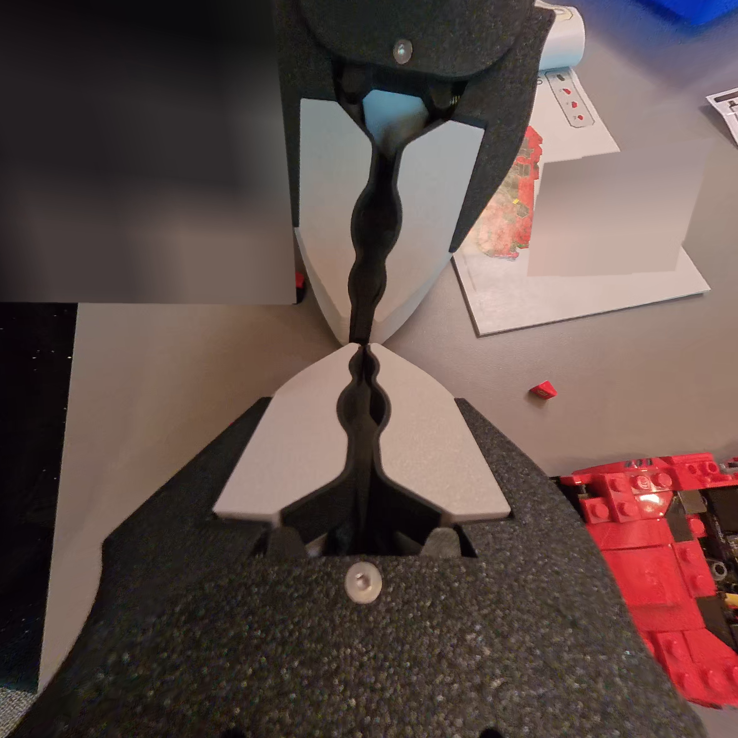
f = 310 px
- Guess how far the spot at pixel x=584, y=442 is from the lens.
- 141 millimeters
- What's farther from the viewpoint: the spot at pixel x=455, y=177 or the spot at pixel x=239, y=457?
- The spot at pixel x=455, y=177
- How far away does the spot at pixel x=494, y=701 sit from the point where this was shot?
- 39 millimeters
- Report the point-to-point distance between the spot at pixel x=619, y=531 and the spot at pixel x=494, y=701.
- 102 millimeters
